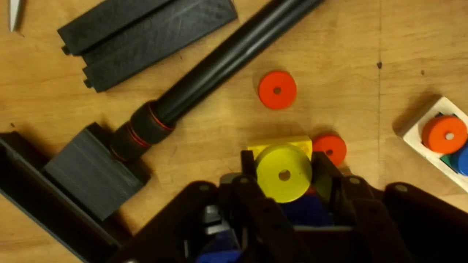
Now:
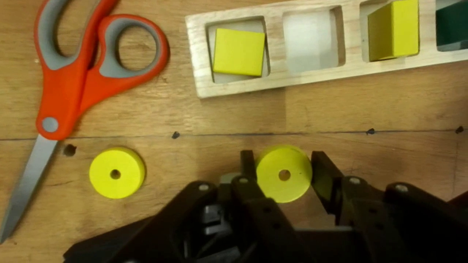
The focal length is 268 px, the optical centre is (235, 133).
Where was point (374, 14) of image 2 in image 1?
out of view
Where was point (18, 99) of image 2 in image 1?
out of view
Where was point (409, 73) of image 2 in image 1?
out of view
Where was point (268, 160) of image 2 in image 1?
moved
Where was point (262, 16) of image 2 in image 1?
out of view
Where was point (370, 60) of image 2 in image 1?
out of view
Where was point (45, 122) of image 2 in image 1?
out of view
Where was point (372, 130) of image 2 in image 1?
out of view
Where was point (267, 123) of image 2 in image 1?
out of view
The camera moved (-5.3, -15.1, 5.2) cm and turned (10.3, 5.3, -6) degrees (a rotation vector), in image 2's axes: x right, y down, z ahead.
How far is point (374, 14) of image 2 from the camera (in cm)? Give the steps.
Same point in image 1: out of view, so can't triangulate
Estimated depth ≈ 17.6 cm
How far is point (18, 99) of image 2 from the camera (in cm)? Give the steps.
Same point in image 1: out of view, so can't triangulate
Estimated depth ≈ 18.7 cm
